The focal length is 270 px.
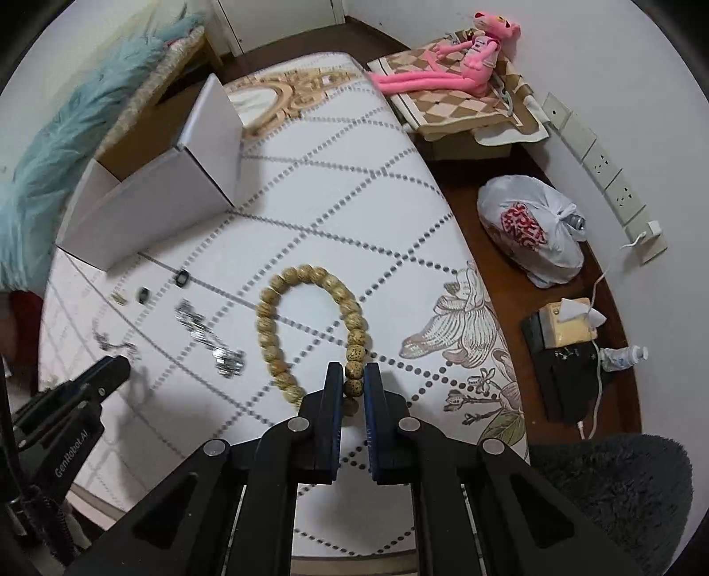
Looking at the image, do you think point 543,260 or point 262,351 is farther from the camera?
point 543,260

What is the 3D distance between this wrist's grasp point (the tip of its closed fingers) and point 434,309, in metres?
0.054

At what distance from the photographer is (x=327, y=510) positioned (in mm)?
115

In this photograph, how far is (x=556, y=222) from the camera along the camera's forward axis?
1.344ft

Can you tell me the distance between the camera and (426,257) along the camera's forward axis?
149 mm

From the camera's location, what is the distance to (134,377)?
0.512 feet

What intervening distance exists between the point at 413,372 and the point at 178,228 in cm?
20.3

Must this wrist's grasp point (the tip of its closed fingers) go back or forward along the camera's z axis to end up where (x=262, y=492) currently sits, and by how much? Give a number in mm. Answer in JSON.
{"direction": "back", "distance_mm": 78}

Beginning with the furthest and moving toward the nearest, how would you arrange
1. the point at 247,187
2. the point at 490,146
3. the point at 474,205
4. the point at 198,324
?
the point at 474,205, the point at 490,146, the point at 247,187, the point at 198,324

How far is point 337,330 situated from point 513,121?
67.5 cm

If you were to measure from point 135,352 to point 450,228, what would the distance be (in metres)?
0.244

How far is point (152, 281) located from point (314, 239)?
0.465 feet

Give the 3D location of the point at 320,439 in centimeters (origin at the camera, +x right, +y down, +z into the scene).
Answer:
(-1.0, 4.2, 7.5)

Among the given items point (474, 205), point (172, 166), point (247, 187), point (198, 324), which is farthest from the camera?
point (474, 205)

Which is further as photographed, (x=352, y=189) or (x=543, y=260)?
(x=543, y=260)

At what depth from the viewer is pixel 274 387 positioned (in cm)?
14.0

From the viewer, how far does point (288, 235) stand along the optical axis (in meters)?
0.168

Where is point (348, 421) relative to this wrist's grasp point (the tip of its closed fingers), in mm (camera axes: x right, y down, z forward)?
(-3, 24, 0)

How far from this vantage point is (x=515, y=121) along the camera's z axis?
0.462m

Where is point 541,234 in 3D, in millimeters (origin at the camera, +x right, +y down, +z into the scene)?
(356, -127, 415)

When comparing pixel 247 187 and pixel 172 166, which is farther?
pixel 247 187

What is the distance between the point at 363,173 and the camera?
6.89 inches

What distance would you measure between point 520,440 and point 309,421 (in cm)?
11.4

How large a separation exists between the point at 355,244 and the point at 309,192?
0.055 meters

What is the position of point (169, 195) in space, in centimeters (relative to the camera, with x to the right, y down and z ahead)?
(-12.7, -7.4, 14.8)

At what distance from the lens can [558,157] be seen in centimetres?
46.8

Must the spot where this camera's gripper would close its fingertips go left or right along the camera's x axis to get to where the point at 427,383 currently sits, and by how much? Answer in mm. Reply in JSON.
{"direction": "right", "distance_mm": 36}
